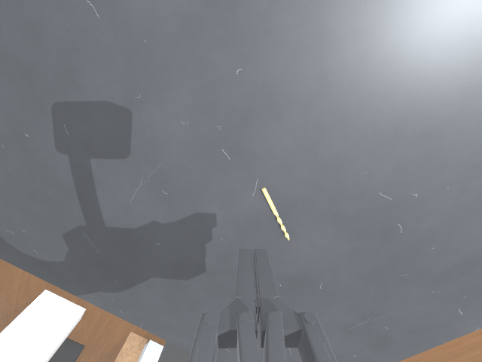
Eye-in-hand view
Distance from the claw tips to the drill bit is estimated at 6 centimeters.
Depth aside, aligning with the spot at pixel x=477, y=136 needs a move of 15 centimeters right and 6 centimeters up.
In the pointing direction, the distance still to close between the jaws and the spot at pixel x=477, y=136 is 4 centimeters.
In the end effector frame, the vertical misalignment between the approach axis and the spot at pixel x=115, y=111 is 7 centimeters up.
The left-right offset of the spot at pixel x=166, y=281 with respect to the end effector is 9 centimeters left.
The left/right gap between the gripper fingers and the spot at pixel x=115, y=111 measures 10 centimeters left.
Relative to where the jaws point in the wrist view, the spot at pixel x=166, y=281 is 12 centimeters down.
